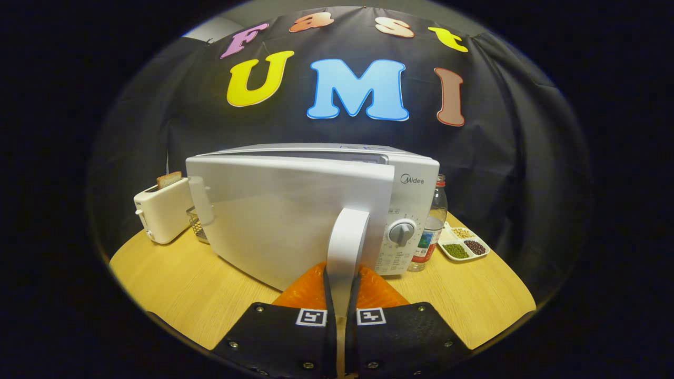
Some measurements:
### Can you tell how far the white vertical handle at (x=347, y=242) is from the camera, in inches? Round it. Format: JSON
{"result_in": 4}

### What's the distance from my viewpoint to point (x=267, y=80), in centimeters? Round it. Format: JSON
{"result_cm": 47}

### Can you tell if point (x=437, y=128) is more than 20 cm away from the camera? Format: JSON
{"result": true}

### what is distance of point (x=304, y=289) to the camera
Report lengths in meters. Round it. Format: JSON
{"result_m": 0.09}

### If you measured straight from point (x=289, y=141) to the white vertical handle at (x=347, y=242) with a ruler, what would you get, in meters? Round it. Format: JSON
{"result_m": 0.56}

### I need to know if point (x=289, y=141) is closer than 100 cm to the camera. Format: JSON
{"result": true}

